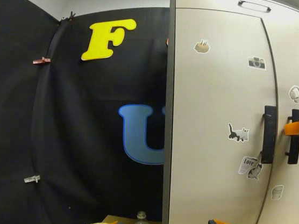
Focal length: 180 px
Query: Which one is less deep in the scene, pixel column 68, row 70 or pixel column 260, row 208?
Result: pixel column 260, row 208
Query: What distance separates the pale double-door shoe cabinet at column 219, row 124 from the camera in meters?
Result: 0.351
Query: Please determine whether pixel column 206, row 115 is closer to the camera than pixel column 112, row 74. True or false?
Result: true
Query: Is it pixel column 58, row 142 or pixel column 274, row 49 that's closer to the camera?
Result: pixel column 274, row 49
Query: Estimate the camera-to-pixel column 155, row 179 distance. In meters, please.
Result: 0.736
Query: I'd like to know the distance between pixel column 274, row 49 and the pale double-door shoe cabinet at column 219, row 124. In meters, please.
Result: 0.284
